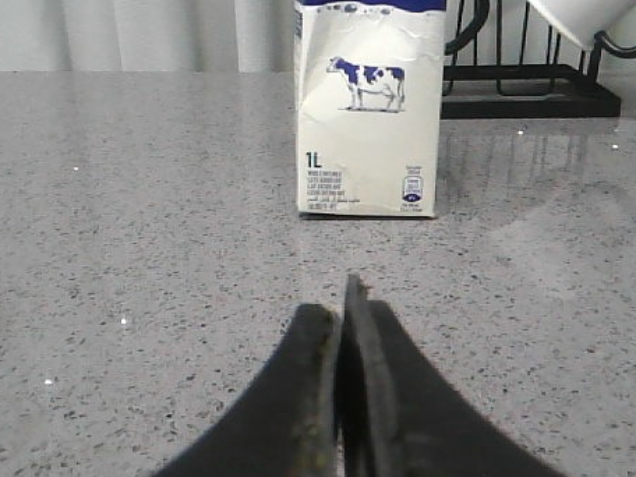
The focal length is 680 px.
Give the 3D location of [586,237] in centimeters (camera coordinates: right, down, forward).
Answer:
(13.7, 0.0, 34.8)

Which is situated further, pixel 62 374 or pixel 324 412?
pixel 62 374

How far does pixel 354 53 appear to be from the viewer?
0.328 meters

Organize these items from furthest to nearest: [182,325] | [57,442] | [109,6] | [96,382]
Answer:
[109,6], [182,325], [96,382], [57,442]

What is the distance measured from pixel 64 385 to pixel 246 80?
464 mm

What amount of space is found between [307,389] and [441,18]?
10.46 inches

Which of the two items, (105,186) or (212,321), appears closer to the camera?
(212,321)

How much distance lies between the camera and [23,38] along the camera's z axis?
2.260 feet

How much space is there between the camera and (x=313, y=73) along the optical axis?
0.334 metres

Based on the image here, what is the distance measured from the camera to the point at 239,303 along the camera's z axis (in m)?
0.298

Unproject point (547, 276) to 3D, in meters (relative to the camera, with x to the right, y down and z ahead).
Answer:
(0.105, 0.017, 0.313)

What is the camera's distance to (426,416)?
0.080 metres

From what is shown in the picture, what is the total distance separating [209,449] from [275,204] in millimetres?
322

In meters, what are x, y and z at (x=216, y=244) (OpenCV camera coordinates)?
(-0.051, 0.003, 0.348)

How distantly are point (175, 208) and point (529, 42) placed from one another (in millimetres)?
468

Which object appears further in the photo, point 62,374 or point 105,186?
point 105,186

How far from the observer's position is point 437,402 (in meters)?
0.084

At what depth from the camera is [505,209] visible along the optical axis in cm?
37.9

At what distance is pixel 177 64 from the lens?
0.703 m

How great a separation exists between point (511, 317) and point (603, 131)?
0.277 meters

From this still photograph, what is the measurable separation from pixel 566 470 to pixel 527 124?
0.361 metres

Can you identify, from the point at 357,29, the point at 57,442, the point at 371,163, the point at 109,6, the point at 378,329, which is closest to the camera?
the point at 378,329

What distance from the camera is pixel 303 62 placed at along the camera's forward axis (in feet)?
1.092
